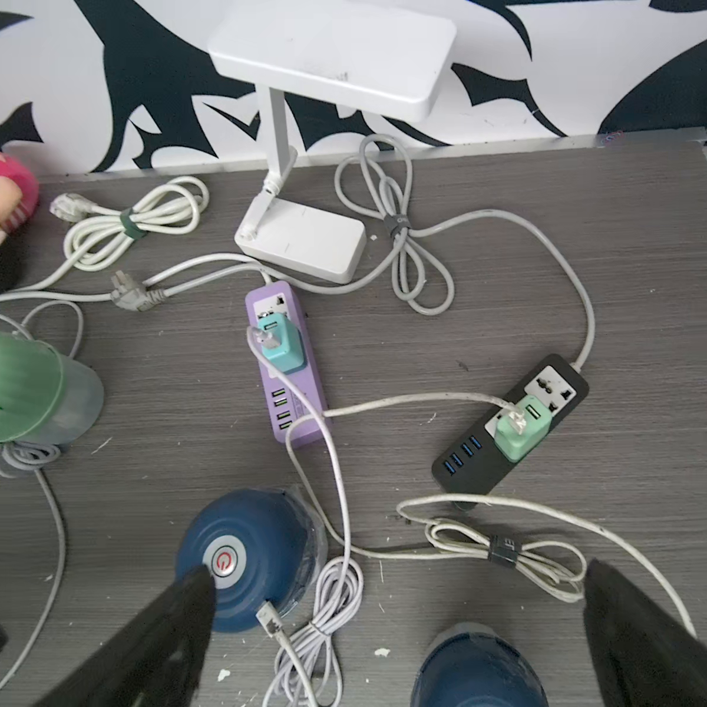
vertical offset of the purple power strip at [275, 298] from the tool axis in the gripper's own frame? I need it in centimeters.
4.6cm down
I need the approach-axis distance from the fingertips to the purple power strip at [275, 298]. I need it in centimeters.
about 33.3cm
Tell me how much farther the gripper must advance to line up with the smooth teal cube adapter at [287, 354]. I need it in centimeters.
about 26.9cm
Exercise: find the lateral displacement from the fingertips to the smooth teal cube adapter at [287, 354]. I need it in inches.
4.5in to the left
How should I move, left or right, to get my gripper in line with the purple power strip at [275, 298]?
left
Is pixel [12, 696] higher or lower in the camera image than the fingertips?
lower
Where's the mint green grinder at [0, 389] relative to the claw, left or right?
left
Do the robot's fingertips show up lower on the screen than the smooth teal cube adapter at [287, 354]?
yes
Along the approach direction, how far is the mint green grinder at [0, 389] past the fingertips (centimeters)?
about 21.1cm
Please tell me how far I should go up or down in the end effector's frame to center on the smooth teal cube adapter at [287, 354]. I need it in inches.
3.0in down
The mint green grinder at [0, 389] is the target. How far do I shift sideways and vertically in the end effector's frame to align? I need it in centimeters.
33.2cm to the left, then 7.7cm down
